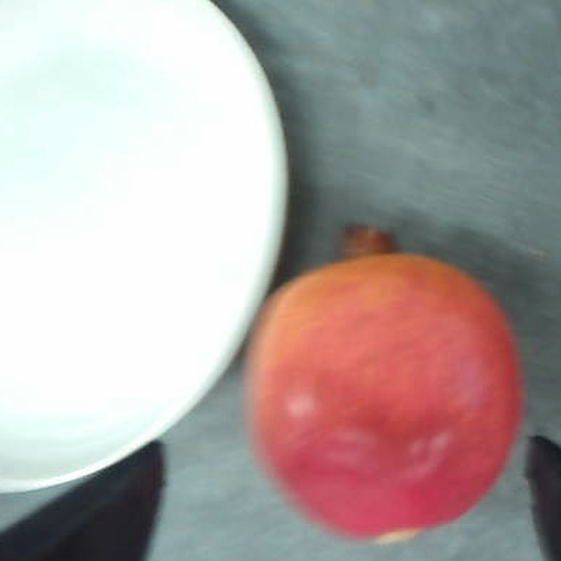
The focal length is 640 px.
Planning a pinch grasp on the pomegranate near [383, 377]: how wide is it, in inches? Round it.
3 in

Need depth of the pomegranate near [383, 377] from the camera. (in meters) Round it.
0.15 m

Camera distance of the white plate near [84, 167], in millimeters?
263 mm

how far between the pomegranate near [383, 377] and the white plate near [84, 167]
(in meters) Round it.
0.18 m

